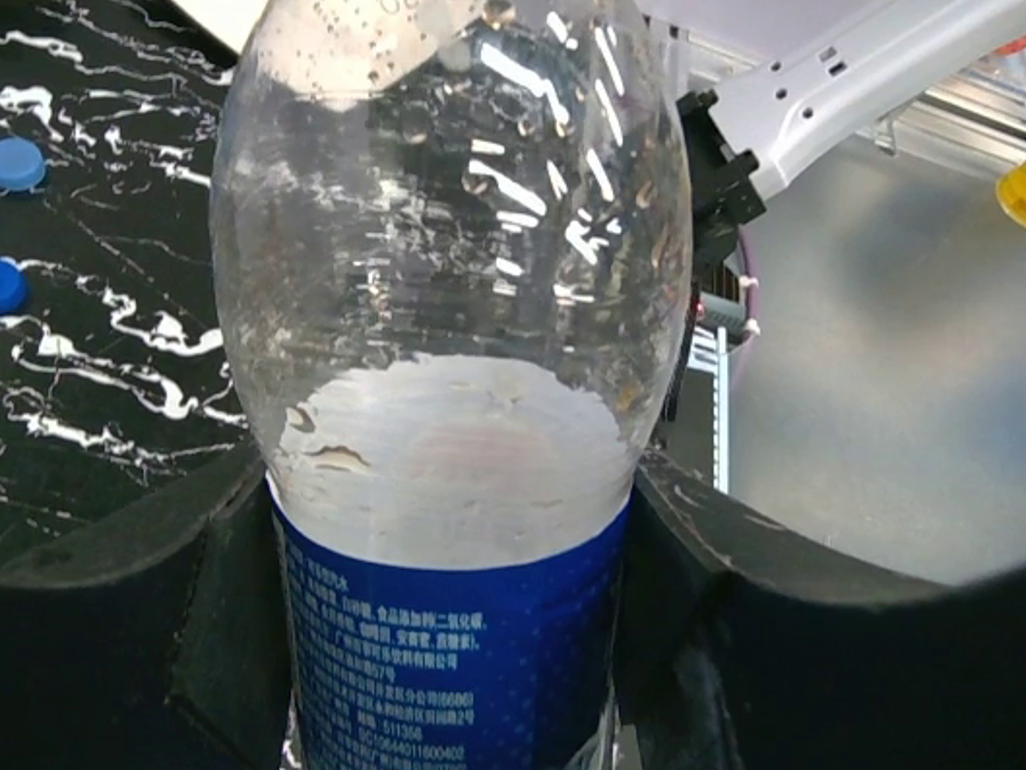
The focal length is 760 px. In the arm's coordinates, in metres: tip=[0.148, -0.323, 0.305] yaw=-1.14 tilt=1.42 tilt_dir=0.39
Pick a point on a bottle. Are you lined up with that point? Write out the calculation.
Bottle: pixel (450, 181)
Going straight down, the gripper lands at: (458, 427)
Offset right in the picture ≈ -0.021 m
Offset up in the picture ≈ -0.011 m (as if seen from straight overhead; perspective puts the point's pixel above the landing spot)
Picture right, in the arm's axes = (cos(yaw), sin(yaw)) = (cos(-1.14), sin(-1.14)) = (0.418, -0.909)
Picture up, in the arm's axes = (-sin(yaw), cos(yaw)) = (0.909, 0.418)
Move = offset right * picture right + offset up * picture up = -0.021 * (0.418, -0.909) + (-0.011) * (0.909, 0.418) = (-0.019, 0.014) m
New position = tip + move = (0.148, -0.323) + (-0.019, 0.014) = (0.129, -0.309) m
Distance to move = sqrt((-0.019)^2 + 0.014^2) = 0.024 m
Lined up (within 0.02 m)? 0.024 >= 0.02, so no
